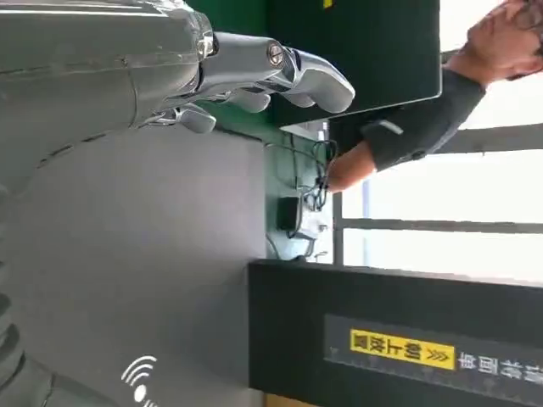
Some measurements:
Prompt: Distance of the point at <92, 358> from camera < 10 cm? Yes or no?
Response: no

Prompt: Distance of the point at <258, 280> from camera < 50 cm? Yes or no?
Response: yes

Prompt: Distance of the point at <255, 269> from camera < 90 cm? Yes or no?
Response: yes

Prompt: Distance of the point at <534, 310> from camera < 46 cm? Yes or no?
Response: yes

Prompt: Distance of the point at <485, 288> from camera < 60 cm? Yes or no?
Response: yes

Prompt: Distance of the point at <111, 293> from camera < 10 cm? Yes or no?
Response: no

